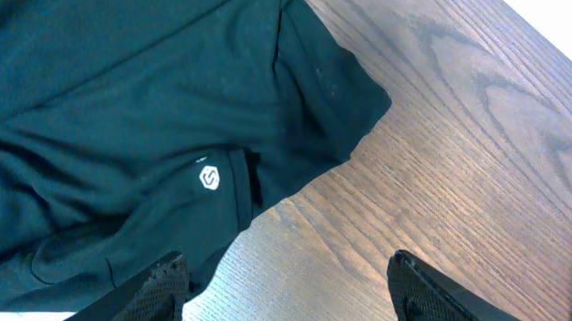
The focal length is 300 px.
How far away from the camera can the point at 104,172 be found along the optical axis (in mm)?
249

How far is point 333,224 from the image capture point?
0.287 m

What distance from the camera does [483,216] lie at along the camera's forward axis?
0.312 m

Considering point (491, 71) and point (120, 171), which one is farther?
point (491, 71)

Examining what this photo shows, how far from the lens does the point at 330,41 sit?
0.292m

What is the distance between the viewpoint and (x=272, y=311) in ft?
0.896

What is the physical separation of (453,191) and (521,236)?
95 mm

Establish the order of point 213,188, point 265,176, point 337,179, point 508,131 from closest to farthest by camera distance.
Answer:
point 213,188 → point 265,176 → point 337,179 → point 508,131

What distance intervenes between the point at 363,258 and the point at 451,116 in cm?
17.8

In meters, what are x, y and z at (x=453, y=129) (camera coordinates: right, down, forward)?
(0.180, -0.033, 0.314)

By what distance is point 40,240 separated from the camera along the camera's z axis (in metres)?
0.241

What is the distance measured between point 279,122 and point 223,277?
15.1cm

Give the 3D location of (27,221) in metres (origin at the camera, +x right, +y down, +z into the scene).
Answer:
(-0.214, 0.050, 0.246)

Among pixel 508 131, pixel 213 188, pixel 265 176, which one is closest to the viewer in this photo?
pixel 213 188

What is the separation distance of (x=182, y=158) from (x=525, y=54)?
0.392m

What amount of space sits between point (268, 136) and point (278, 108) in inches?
1.09

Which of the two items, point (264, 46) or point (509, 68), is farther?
point (509, 68)

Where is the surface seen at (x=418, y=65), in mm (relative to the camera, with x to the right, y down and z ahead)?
(141, -102, 314)

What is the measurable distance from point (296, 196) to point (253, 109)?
0.302ft

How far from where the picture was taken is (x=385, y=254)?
293 mm

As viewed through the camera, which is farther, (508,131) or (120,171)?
(508,131)

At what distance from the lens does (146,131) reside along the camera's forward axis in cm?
26.6

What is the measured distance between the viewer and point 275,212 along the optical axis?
11.03 inches
